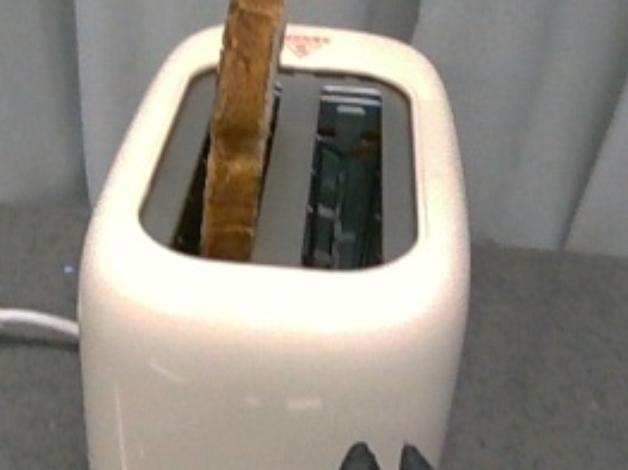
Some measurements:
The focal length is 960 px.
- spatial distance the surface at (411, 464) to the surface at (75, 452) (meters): 0.372
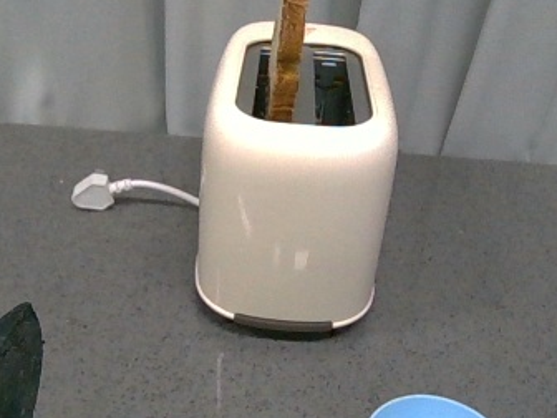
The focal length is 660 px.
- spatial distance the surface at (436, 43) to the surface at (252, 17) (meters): 0.187
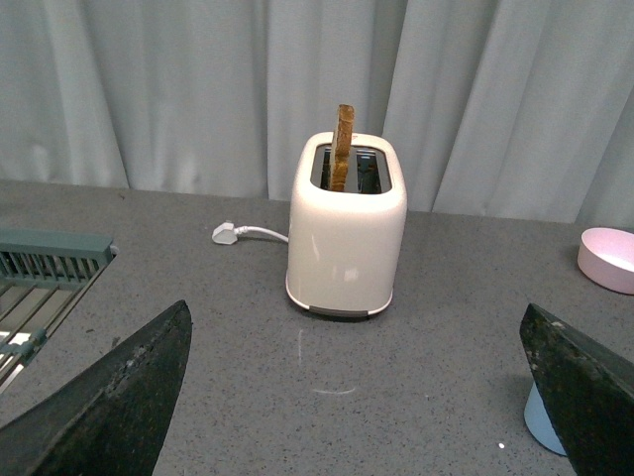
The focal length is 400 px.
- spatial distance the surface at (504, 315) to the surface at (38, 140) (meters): 0.832
